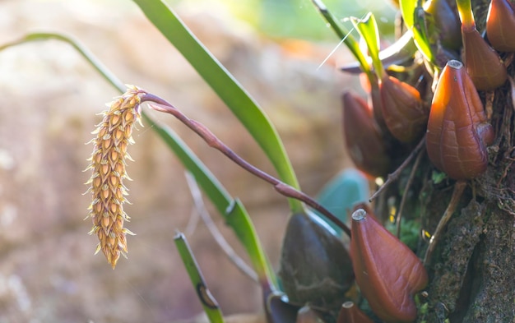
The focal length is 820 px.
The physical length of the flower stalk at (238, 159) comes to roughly 7.0 centimeters.
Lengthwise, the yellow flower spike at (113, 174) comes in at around 4.7 centimeters.
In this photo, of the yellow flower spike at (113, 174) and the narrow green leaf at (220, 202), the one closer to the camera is the yellow flower spike.
